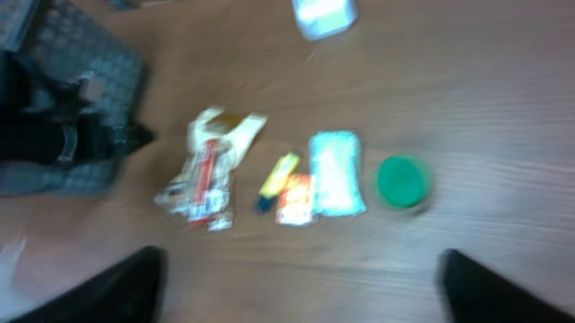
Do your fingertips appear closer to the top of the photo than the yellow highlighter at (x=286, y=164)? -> No.
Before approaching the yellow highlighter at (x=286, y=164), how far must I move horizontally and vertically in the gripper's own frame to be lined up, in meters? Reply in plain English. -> The alignment correction needed for the yellow highlighter at (x=286, y=164) in the gripper's own frame is 0.033 meters left and 0.174 meters down.
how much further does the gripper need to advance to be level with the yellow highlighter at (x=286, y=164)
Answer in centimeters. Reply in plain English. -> Only counting the approach direction, the yellow highlighter at (x=286, y=164) is forward of the fingertip plane by 40.3 centimeters.
